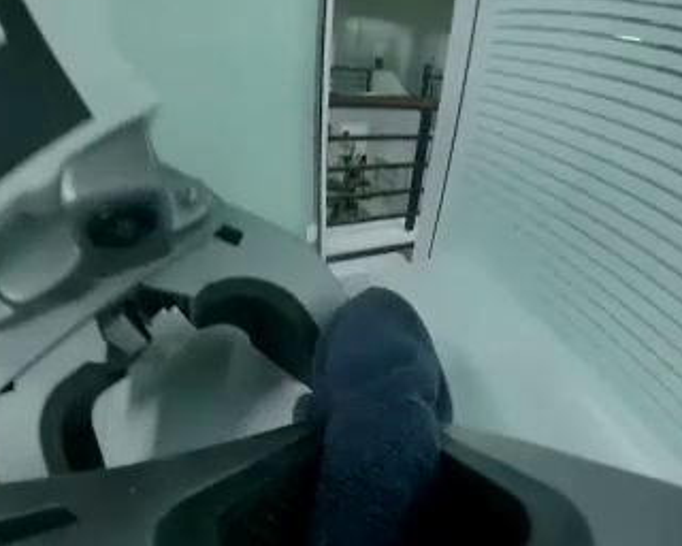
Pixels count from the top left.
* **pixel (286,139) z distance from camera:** 1.25 metres.
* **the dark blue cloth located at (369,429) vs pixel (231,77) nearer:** The dark blue cloth located at (369,429).
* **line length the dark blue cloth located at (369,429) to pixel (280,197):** 1.37 metres.
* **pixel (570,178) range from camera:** 0.31 metres.
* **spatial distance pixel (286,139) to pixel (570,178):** 1.14 metres.
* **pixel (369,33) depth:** 2.44 metres.
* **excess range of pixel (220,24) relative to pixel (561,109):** 0.64 metres.
